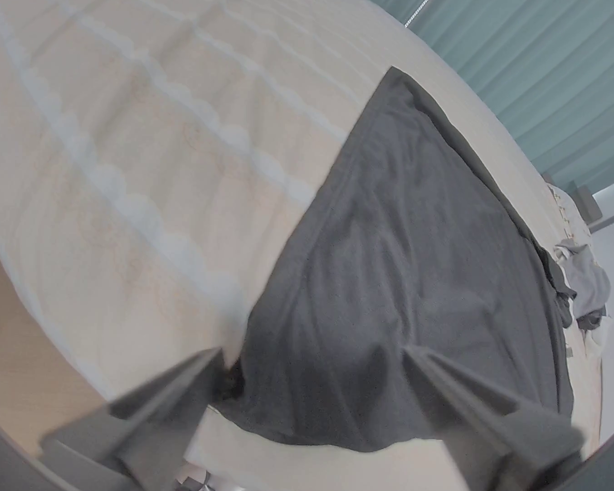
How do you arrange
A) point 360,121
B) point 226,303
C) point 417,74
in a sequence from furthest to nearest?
point 417,74 > point 360,121 > point 226,303

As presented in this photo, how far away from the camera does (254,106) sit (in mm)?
159

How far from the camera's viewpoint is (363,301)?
0.13 metres

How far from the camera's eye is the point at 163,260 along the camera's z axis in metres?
0.10

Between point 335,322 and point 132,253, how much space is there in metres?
0.11

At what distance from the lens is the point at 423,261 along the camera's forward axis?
171 millimetres

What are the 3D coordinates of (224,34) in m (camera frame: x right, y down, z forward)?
(-0.084, -0.211, 0.178)

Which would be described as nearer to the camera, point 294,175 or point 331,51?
point 294,175

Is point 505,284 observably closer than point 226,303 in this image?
No

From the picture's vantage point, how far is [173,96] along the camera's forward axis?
13.2 cm

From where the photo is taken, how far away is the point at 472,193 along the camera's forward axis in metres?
0.26

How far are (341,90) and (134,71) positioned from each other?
0.20 metres

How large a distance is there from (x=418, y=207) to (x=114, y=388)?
0.23 metres

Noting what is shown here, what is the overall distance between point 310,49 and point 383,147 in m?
0.17

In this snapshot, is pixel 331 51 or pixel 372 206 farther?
pixel 331 51

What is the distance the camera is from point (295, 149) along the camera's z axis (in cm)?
16.1

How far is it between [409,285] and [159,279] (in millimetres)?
150

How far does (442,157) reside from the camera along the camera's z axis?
0.25 metres

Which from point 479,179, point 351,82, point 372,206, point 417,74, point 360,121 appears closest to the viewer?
point 372,206

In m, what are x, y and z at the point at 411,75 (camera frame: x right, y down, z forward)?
(0.205, -0.335, 0.375)

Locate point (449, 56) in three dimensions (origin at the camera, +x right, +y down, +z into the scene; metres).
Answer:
(0.825, -1.091, 0.991)

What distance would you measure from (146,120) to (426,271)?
0.22 metres

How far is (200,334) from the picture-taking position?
3.86 inches
